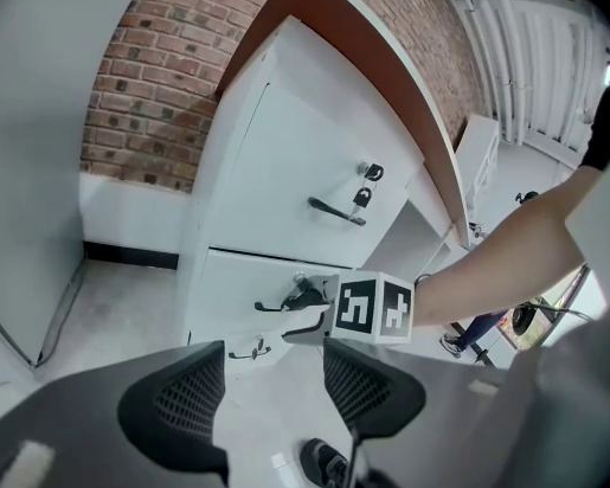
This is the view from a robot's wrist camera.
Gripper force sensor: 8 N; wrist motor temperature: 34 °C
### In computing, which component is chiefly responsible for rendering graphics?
The graphics processing unit (GPU)

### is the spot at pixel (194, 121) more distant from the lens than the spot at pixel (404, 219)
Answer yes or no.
No.

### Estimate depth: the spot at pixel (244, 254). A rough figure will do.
222 mm.

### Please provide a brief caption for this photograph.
Gripper facing white drawers beneath a desk

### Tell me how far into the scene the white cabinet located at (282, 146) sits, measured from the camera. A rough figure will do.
169 mm.

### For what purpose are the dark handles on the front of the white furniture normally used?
They are normally used for pulling the drawers open.

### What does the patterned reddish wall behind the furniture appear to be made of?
Brick

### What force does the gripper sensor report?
The gripper sensor reports a force of 8 N.

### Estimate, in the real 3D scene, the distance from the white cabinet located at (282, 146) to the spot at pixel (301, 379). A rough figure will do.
714 mm.

